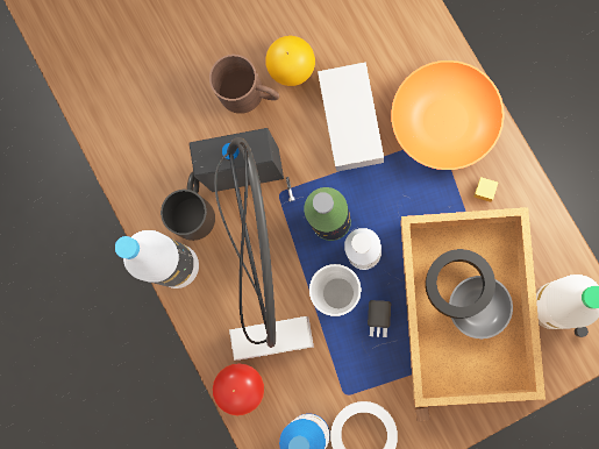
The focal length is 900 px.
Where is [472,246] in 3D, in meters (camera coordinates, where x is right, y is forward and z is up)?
(0.288, 1.480, -0.036)

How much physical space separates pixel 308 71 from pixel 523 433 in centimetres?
108.4

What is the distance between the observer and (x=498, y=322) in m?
1.45

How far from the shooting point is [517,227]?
1.46 metres

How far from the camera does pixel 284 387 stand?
1482 mm

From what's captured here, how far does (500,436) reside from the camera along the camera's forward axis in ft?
6.87

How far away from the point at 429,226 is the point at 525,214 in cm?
15.7

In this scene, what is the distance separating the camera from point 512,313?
4.787ft

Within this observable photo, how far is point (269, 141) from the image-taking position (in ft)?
4.55

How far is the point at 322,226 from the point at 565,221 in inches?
16.61

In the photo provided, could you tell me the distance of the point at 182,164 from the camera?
1549 millimetres

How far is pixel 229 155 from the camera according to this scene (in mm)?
1379

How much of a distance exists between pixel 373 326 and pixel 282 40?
49.5 cm

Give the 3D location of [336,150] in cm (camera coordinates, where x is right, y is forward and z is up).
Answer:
(6.2, 148.0, 12.2)
